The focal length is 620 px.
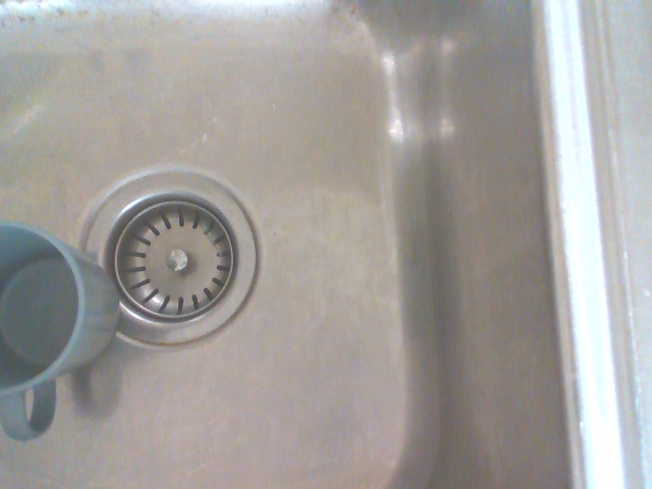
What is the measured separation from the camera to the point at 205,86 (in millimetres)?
377

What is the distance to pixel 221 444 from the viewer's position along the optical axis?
35.2 cm

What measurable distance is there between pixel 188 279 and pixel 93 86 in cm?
13.1

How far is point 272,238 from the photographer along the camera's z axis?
0.367 m

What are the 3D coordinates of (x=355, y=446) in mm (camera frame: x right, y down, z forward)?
(16, 119, 355)

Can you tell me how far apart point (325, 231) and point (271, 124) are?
7.3 centimetres

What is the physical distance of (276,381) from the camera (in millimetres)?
357

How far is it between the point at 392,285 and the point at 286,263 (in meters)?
0.064

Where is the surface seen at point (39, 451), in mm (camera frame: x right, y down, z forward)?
(-161, 120, 349)

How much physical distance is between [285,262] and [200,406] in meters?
0.096

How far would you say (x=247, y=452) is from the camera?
352 millimetres

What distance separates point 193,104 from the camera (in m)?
0.375

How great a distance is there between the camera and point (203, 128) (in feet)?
1.225

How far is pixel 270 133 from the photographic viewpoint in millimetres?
375

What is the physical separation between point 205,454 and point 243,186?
0.511 ft

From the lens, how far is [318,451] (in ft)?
1.160

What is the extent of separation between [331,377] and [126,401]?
0.117 metres

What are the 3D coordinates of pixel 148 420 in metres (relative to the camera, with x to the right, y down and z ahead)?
(-0.101, 0.103, 0.353)
